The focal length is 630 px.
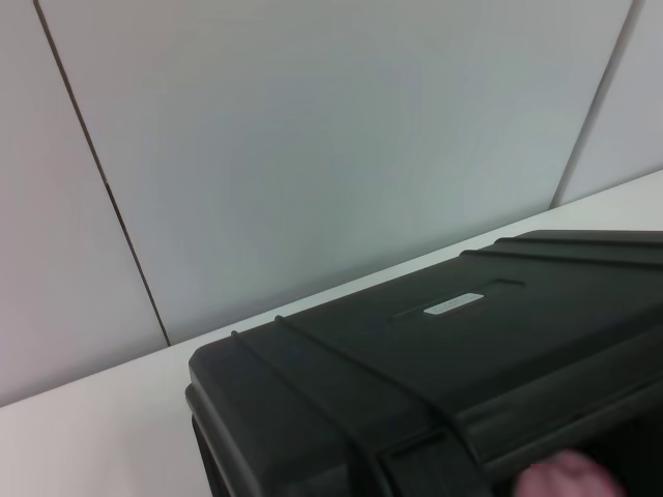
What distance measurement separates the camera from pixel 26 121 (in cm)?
32.7

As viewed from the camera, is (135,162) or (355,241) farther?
(355,241)

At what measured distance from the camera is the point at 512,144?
1.706ft

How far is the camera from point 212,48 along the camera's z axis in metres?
0.342

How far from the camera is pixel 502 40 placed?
1.425 ft

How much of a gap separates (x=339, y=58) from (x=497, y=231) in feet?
0.909

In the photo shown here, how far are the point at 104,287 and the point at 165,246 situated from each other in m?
0.051

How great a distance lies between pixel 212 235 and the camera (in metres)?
0.444

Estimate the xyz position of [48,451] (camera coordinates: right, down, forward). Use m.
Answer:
(-0.201, 0.140, 0.456)

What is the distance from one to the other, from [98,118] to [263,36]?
99 mm

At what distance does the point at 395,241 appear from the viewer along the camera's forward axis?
1.797ft

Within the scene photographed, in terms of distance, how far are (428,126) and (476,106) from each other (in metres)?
0.040

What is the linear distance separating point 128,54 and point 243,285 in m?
0.220

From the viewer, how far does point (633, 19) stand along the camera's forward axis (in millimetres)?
493

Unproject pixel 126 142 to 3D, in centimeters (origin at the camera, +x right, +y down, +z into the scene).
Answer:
(-11.5, -6.4, 35.9)

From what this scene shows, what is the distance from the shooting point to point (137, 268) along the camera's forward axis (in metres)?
0.437

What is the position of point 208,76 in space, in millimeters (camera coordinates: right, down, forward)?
(-67, -100, 352)

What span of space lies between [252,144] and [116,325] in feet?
0.591

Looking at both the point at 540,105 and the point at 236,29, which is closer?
the point at 236,29

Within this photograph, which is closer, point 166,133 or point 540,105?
point 166,133

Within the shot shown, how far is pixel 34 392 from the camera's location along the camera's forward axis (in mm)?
487
